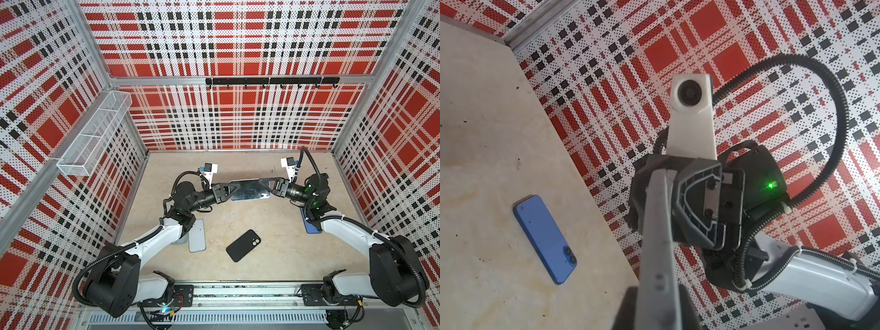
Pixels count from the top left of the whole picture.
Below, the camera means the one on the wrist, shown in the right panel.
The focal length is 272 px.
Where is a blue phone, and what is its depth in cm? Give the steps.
Pixel: (545, 239)
Edge pixels: (523, 199), (569, 276)
Apparent size = sqrt((569 - 523)^2 + (276 - 199)^2) = 90 px
Physical size ≈ 15.0 cm
Distance from the camera = focal length * physical size / apparent size = 272 * 15.0 / 90 = 45.3 cm
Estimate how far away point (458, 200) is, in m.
0.370
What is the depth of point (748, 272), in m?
0.313
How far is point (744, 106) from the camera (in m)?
0.691
